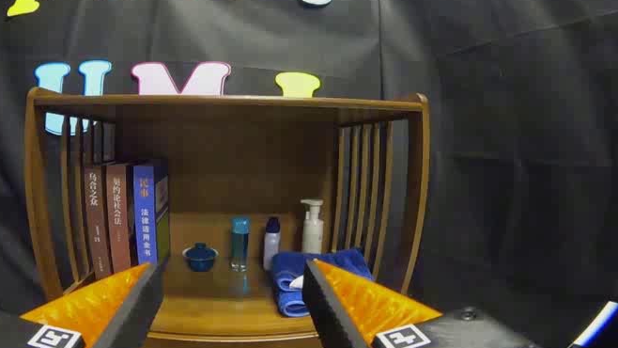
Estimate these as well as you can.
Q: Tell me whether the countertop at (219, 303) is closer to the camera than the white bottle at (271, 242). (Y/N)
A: Y
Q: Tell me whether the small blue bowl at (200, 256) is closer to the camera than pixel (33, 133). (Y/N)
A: N
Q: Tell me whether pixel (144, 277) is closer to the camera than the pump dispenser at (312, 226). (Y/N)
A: Y
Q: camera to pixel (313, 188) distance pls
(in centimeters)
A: 72.9 centimeters from the camera.
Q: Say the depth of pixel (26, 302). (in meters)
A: Pixel (26, 302) sits about 0.783 meters away.
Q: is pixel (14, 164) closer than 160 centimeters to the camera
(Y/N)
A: Y
